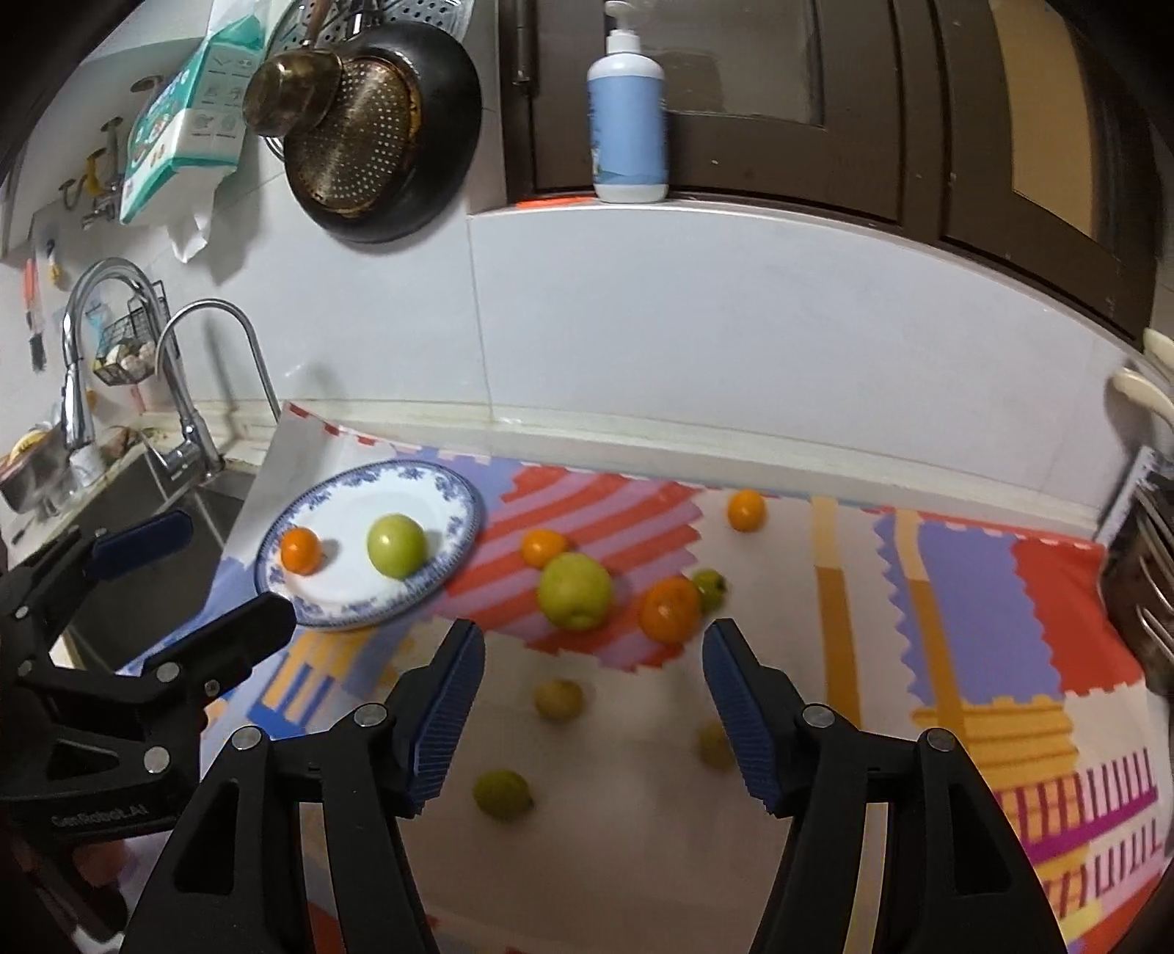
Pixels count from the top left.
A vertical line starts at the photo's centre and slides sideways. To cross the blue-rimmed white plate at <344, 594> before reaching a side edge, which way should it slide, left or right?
left
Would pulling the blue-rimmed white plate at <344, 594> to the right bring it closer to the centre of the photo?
yes
